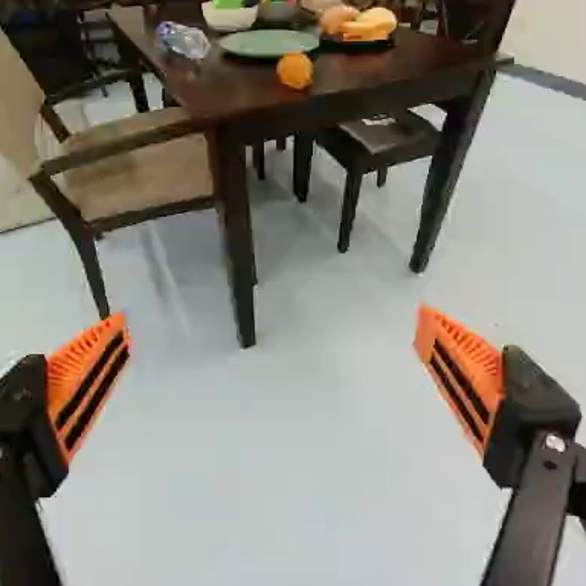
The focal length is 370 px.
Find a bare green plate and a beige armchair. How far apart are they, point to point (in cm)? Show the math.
Bare green plate: at (258, 38), depth ≈ 97.6 cm
Beige armchair: at (136, 168), depth ≈ 99.1 cm
Offset across the image ≈ 47.7 cm
Depth offset = 99.1 - 97.6 = 1.5 cm
Distance = √(offset across the image² + depth offset²) = √(47.7² + 1.5²) = 47.7 cm
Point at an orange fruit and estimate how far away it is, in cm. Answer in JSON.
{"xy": [296, 69], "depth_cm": 69.0}
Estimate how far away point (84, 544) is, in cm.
72.7
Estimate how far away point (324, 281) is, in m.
1.260
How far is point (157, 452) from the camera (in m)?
0.853
